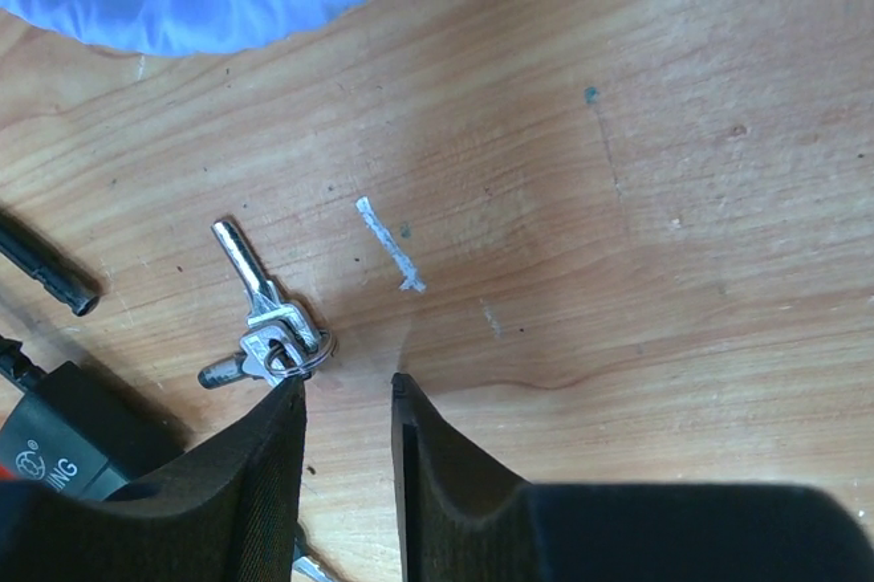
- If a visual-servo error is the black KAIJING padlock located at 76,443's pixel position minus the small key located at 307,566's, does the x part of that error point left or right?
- left
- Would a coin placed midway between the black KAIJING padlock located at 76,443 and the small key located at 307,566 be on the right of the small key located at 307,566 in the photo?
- no
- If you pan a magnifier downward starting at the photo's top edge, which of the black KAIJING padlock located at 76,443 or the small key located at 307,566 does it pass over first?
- the black KAIJING padlock
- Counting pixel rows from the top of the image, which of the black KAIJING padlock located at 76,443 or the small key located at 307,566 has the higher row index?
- the small key
